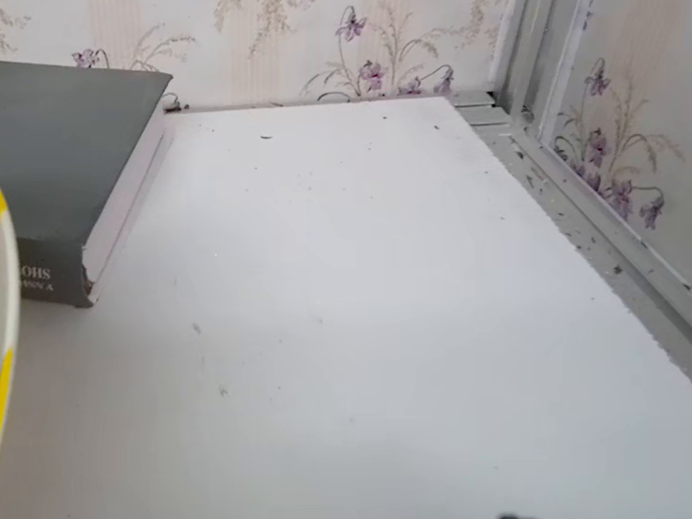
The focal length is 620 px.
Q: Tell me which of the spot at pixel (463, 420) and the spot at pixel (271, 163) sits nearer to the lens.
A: Out of the spot at pixel (463, 420) and the spot at pixel (271, 163), closest to the camera is the spot at pixel (463, 420).
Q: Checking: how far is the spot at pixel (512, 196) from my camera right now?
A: The spot at pixel (512, 196) appears at a camera distance of 39.9 cm.
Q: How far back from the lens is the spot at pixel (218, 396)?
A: The z-distance from the camera to the spot at pixel (218, 396) is 26.0 cm.
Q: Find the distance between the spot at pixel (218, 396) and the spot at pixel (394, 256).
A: The 3D distance between the spot at pixel (218, 396) and the spot at pixel (394, 256) comes to 12.6 cm.
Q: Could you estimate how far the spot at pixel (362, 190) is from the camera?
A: The distance between the lens and the spot at pixel (362, 190) is 38.7 cm.
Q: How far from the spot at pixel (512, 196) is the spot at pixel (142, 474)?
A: As the crow flies, the spot at pixel (142, 474) to the spot at pixel (512, 196) is 26.4 cm.
